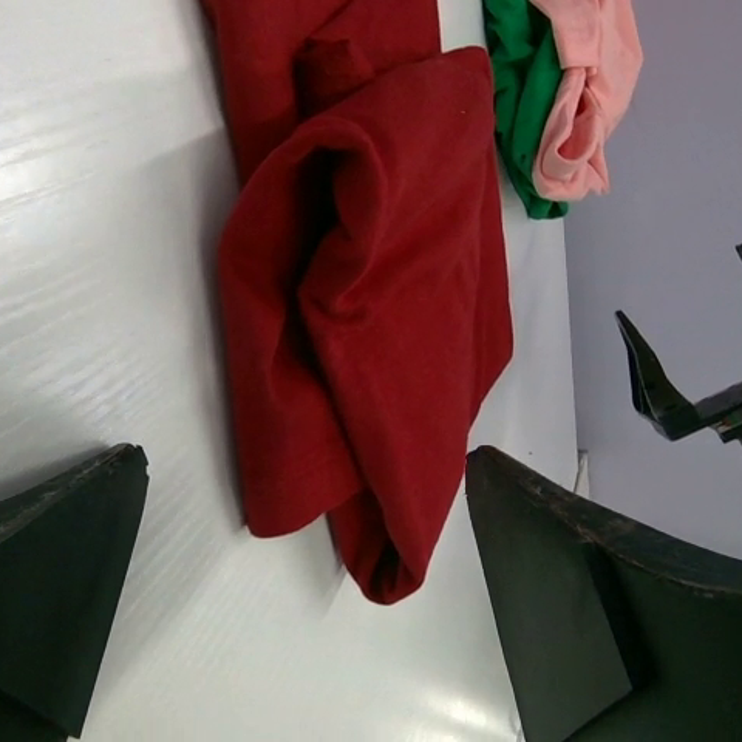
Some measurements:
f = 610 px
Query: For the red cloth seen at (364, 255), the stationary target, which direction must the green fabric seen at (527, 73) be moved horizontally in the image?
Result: left
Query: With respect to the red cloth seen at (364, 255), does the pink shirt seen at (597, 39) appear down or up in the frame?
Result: up
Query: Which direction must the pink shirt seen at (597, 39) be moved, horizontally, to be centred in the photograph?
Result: left
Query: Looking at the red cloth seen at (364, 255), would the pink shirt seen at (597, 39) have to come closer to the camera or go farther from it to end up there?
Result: closer
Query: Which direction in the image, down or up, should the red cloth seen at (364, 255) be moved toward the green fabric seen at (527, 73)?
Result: up
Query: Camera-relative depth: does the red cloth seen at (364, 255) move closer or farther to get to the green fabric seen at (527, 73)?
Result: farther
